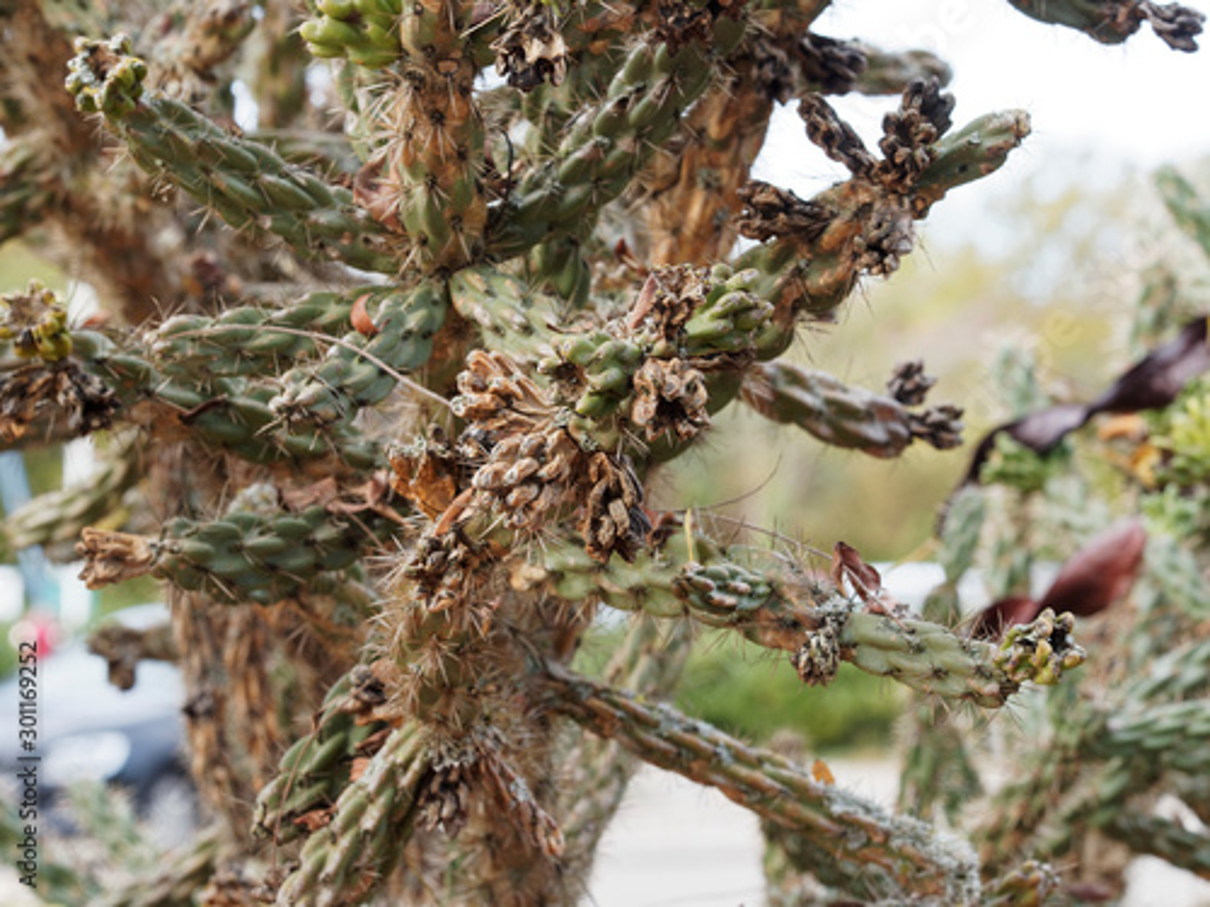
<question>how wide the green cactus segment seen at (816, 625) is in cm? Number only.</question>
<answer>3.0</answer>
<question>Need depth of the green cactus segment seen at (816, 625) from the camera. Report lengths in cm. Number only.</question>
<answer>55.9</answer>
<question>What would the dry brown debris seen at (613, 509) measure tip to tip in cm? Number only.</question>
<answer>3.0</answer>
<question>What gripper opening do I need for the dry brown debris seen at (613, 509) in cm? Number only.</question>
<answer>1.7</answer>
